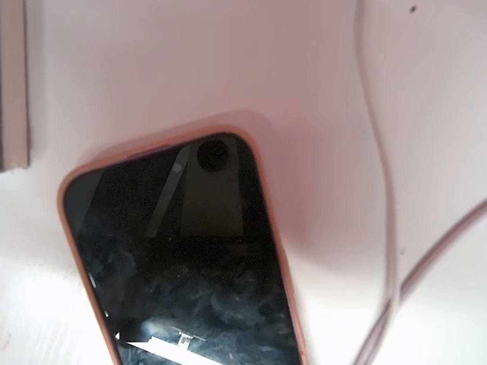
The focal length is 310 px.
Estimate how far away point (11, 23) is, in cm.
9.8
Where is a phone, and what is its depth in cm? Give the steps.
Pixel: (167, 217)
Edge pixels: (109, 348), (292, 297)
Span in the image = √((292 − 109)² + (348 − 297)²) = 190 px
Physical span ≈ 7.4 cm
Depth = focal length × physical span / span in the image = 310 × 7.4 / 190 = 12.1 cm
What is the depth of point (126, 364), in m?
0.122
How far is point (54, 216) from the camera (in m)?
0.120
